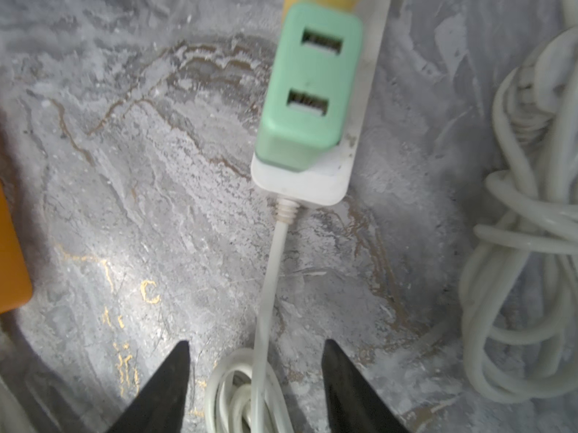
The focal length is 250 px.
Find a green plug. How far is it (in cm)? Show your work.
Pixel: (319, 48)
Endpoints: (270, 79), (350, 97)
Span in pixels = sqrt((350 - 270)^2 + (97 - 79)^2) = 82 px
True span: about 2.5 cm
Depth = focal length * true span / span in pixels = 250 * 2.5 / 82 = 7.6 cm
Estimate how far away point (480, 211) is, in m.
0.15
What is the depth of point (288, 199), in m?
0.13
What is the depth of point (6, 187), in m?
0.14
